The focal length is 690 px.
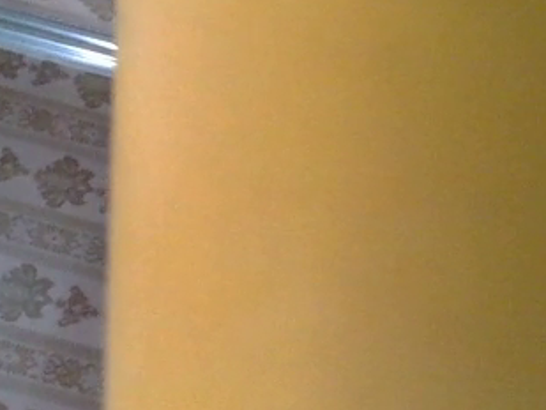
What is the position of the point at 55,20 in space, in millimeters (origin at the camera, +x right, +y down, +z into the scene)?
(-273, -231, 866)

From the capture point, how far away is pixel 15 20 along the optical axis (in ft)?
2.845

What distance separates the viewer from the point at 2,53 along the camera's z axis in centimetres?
88.1

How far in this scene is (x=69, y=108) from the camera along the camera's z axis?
863 mm

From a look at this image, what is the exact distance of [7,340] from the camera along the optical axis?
2.461ft

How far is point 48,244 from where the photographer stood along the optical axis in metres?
0.795

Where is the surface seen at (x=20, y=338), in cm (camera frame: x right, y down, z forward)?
(-27.7, 14.6, 75.2)

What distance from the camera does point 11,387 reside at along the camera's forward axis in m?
0.731

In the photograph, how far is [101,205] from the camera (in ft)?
2.693

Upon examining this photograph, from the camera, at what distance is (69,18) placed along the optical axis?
33.75 inches

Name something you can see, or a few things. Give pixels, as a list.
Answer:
- cover (462,216)
